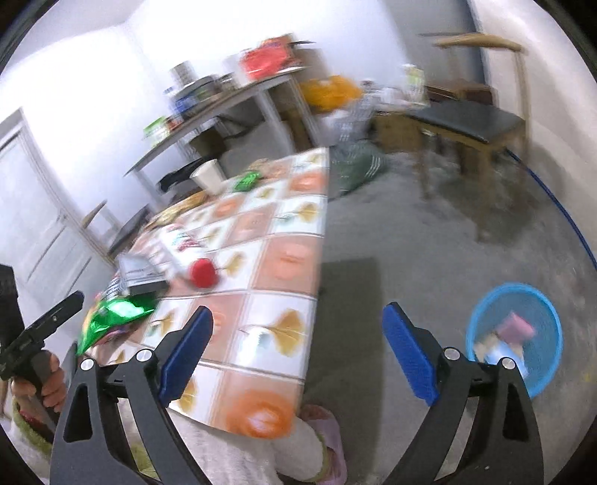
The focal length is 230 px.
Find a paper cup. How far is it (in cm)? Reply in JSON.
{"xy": [208, 175], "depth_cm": 56.5}
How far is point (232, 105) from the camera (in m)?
0.883
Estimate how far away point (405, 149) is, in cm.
132.1
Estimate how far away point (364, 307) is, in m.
0.727
